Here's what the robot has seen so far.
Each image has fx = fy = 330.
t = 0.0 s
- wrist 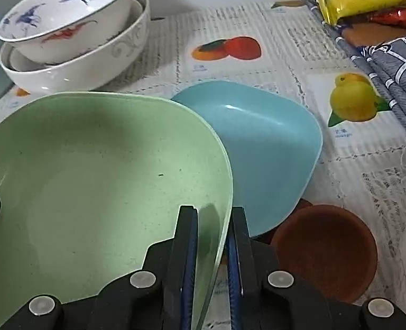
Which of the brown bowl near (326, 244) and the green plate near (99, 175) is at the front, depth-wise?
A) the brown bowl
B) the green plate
B
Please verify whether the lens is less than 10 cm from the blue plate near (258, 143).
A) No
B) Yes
A
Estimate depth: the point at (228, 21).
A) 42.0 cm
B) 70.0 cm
A
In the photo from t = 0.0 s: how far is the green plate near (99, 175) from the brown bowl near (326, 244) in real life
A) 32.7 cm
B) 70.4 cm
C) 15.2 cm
C
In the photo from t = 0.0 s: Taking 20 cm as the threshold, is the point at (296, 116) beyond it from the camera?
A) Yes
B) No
A
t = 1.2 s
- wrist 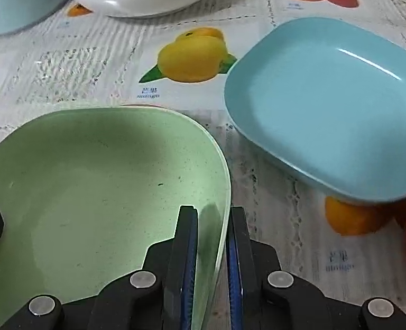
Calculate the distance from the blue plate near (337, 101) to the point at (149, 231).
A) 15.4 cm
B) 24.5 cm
A
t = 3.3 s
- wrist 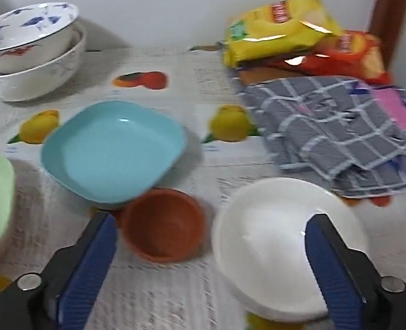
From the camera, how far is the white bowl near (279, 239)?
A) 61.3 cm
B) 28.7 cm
B
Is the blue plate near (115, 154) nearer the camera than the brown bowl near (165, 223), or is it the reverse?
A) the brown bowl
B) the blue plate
A
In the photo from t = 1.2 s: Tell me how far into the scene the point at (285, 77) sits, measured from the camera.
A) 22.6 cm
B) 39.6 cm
A
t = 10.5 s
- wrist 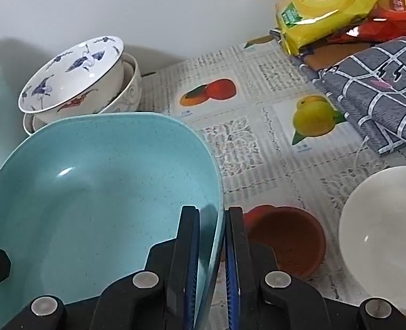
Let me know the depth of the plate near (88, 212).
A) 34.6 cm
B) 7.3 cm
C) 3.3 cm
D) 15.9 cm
D
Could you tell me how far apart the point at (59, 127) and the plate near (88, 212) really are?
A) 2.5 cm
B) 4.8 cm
B
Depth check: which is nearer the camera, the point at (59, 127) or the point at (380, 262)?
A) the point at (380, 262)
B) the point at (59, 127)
B
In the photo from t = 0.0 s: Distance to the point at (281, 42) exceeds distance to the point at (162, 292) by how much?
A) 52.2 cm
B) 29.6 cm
B
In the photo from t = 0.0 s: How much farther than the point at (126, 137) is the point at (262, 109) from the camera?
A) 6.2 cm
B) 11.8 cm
B
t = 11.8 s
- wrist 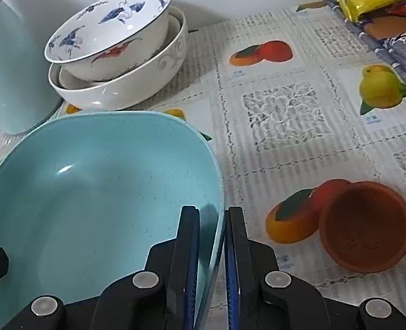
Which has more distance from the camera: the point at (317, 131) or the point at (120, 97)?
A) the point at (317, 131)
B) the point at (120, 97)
B
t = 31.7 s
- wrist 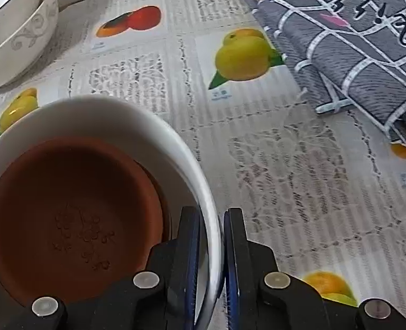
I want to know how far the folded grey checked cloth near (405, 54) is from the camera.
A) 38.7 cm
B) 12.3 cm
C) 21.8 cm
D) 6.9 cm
C
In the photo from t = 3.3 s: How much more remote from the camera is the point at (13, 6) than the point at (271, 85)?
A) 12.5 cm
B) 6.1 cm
B
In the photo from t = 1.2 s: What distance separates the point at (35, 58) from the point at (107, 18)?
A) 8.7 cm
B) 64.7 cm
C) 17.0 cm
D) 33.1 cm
A
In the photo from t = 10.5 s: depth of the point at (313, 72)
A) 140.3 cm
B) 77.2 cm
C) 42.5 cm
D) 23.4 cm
C
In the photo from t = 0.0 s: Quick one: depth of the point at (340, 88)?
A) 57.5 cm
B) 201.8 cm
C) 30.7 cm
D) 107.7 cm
C
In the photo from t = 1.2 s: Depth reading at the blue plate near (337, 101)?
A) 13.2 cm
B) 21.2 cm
B
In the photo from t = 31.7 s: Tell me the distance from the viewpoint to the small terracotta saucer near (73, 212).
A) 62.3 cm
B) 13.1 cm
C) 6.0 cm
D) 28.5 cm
B
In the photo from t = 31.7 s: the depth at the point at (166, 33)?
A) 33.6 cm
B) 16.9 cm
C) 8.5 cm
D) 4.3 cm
A
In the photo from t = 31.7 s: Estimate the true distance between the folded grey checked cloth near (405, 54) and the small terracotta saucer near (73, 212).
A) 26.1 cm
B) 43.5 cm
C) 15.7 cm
A
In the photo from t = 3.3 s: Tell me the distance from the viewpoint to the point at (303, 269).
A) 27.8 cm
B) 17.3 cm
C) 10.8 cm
A
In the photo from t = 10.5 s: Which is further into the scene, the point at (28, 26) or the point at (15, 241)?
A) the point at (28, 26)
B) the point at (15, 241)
A
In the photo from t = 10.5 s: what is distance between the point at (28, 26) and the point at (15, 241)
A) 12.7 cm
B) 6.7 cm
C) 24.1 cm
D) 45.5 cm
D
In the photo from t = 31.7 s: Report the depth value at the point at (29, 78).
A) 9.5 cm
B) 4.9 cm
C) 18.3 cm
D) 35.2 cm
D
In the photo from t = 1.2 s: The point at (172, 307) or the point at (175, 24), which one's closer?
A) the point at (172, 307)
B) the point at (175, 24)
A
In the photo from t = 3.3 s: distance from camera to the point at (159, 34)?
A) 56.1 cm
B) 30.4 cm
A
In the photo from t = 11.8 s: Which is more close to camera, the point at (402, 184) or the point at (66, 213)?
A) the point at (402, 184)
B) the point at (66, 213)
B
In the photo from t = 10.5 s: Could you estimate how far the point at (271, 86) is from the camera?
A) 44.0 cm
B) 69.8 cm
A
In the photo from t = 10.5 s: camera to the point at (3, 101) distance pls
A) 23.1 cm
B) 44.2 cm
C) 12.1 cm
B
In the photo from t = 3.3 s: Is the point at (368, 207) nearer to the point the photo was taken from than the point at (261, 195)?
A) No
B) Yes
A
